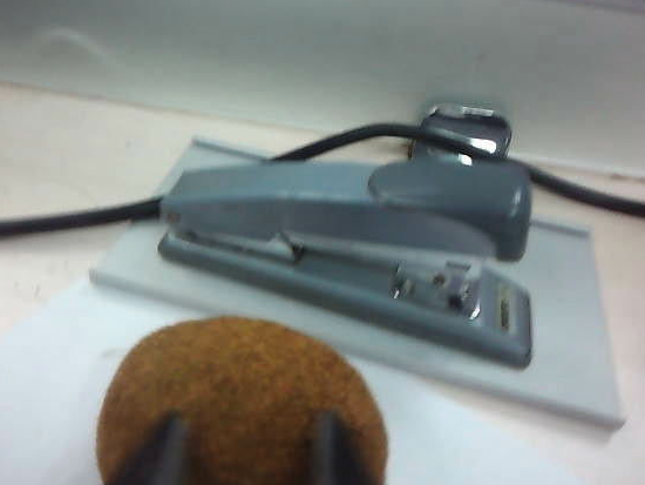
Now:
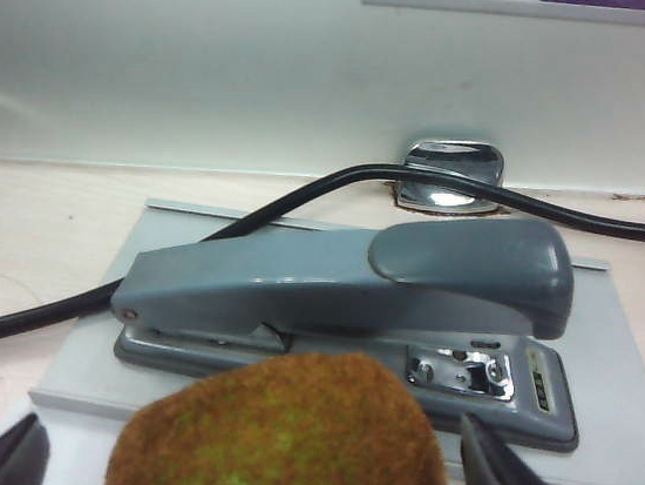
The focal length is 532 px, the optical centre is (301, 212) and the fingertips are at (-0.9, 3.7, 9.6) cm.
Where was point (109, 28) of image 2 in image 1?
out of view
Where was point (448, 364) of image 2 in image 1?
[428, 286]
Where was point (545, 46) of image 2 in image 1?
[556, 26]
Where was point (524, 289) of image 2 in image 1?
[488, 213]
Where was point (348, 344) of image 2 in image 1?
[348, 261]
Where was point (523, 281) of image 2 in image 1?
[488, 207]
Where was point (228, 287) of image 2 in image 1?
[252, 198]
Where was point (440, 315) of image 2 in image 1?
[420, 234]
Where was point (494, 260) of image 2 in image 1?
[468, 191]
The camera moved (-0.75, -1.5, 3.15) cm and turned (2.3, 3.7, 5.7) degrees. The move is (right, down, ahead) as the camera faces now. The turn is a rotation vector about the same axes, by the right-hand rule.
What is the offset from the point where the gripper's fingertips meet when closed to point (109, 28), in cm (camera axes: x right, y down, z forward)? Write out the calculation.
In image 1: out of view, so can't triangulate
Estimated depth ≈ 20.4 cm
Right of the camera = (x − centre x) × depth / focal length = (109 − 301) × 20.4 / 532 = -7.4 cm
Down from the camera = (y − centre y) × depth / focal length = (28 − 212) × 20.4 / 532 = -7.1 cm
From the fingertips = (right, down, depth) − fingertips = (-7.4, -7.1, 20.4) − (-0.9, 3.7, 9.6) = (-6.5, -10.8, 10.8) cm
Between the fingers? no
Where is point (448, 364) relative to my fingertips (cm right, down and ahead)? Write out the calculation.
In image 1: (428, 286)
Lens distortion: small
Corrected for the turn = (428, 286) rotated by (-2.3, -3.7, -5.7) degrees = (401, 295)
Disparity in y = 295 − 364 = -69 px
Pixels from centre = 295 − 212 = 83 px
Depth = (focal length × move down − pixels from centre × move ahead) / disparity = (532 × (-1.5) − 83 × 3.15) / (-69) = (-798 − 261.45) / (-69) = -1059.45 / (-69) = 15.4 cm
Right of the camera = (x − centre x) × depth / focal length = (448 − 301) × 15.4 / 532 = 4.3 cm
Down from the camera = (y − centre y) × depth / focal length = (364 − 212) × 15.4 / 532 = 4.4 cm
From the fingertips = (right, down, depth) − fingertips = (4.3, 4.4, 15.4) − (-0.9, 3.7, 9.6) = (5.2, 0.7, 5.8) cm
Between the fingers? no
